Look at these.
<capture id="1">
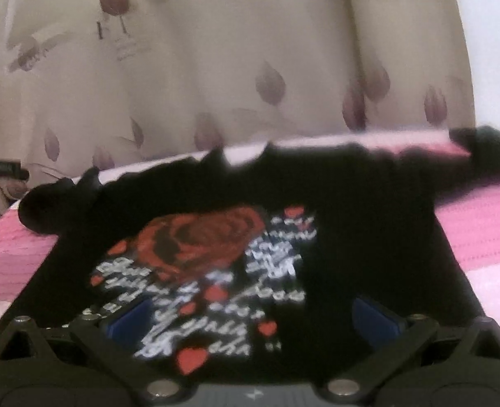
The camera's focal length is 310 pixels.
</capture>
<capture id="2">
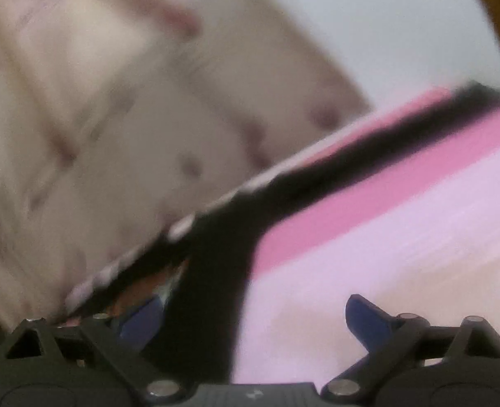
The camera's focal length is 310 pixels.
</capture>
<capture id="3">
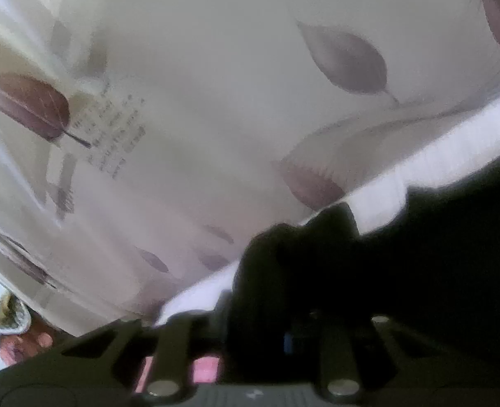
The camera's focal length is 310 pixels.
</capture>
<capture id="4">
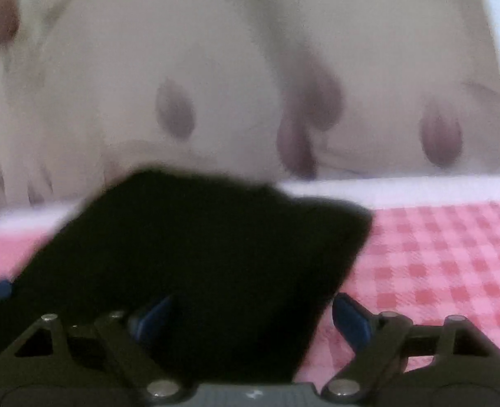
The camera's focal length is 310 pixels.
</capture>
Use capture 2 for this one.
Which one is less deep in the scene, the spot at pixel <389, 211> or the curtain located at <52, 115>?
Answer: The spot at pixel <389, 211> is the nearer one.
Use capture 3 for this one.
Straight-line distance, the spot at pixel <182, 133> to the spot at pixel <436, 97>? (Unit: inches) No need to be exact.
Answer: The distance is about 10 in.
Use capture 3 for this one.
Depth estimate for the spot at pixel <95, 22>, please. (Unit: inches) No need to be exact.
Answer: Depth: 10 in.
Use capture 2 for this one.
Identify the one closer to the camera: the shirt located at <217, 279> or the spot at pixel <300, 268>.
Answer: I'd say the spot at pixel <300, 268>.
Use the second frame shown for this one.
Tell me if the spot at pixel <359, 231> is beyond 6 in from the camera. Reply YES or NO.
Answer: YES
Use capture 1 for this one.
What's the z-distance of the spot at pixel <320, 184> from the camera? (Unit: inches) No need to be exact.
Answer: Looks like 14 in.
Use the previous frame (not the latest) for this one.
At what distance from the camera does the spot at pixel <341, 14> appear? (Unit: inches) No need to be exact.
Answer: About 8 in from the camera.
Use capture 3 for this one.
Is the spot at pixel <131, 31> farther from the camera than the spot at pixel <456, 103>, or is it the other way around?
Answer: The spot at pixel <131, 31>, I'd say.
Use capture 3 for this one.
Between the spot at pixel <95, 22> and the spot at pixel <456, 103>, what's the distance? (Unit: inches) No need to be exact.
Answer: Close to 14 in.
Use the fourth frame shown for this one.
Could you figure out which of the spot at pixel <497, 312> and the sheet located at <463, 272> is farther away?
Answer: The sheet located at <463, 272>, by depth.
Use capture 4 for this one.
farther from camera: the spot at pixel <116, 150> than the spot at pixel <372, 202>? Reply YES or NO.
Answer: YES
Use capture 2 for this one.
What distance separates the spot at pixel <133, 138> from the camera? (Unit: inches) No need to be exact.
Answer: Somewhere near 27 in.
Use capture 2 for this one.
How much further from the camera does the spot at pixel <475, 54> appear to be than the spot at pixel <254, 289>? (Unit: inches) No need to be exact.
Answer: Roughly 8 in farther from the camera.
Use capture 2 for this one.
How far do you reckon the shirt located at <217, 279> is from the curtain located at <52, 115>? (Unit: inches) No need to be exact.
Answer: They're about 25 in apart.
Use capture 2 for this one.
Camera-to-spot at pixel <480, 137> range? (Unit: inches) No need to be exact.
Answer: It's 11 in away.
